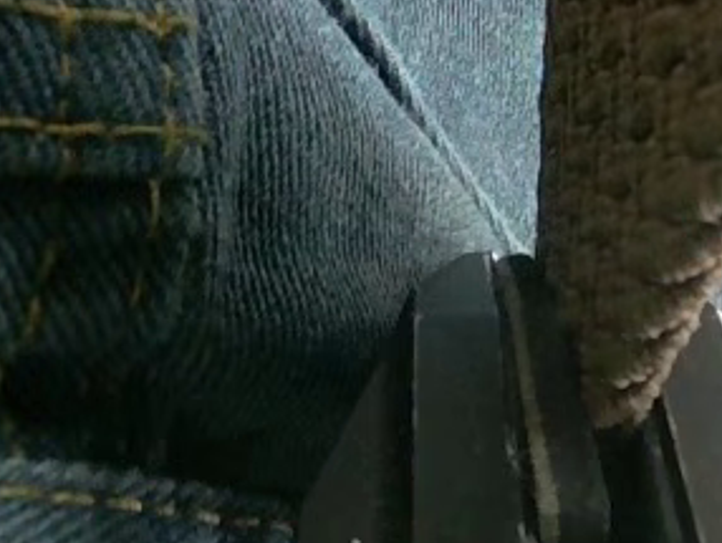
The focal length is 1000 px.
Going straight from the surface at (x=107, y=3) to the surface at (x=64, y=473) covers 3.4 cm.
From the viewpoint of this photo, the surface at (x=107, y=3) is 7.6 cm away.
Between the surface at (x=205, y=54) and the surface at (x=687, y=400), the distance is 4.7 cm.
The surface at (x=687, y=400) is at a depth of 6.4 cm.
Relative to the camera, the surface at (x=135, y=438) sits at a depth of 8.4 cm.
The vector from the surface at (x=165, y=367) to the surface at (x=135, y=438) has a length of 0.6 cm.
